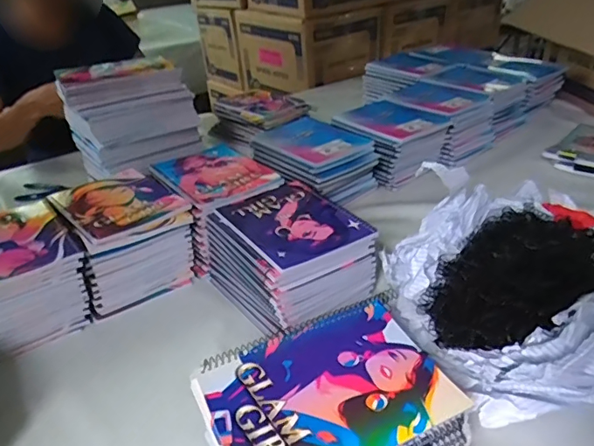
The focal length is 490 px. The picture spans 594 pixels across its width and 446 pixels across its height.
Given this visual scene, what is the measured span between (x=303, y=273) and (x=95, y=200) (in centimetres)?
36.3

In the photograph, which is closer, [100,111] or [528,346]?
[528,346]

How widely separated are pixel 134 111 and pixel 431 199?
56.7 centimetres

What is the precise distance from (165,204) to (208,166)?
0.137 m

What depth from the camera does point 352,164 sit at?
0.893m

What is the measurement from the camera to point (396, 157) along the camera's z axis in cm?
94.4

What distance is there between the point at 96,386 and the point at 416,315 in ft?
1.275

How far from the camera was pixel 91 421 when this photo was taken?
21.32 inches

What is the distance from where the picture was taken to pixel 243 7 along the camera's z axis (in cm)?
174.8

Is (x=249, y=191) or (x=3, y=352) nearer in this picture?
(x=3, y=352)

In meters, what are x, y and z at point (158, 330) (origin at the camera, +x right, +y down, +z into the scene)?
(-0.183, 0.142, 0.652)

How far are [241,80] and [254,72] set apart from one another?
113mm

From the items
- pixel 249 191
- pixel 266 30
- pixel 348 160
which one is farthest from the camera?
pixel 266 30

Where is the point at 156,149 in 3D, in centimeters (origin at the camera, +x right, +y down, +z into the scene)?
(-26.8, -14.1, 94.0)

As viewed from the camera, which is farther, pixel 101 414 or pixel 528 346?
pixel 101 414

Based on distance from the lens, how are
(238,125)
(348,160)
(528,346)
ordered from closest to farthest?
(528,346) < (348,160) < (238,125)

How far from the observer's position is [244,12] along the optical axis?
1.755 metres

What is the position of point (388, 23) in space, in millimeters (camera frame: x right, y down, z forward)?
(316, -691, 1703)

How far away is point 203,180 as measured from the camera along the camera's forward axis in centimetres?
80.3

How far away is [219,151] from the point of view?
2.983 ft

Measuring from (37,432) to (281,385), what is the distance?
0.301 metres

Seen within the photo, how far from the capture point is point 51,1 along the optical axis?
1.197 metres

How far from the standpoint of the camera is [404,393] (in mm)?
417
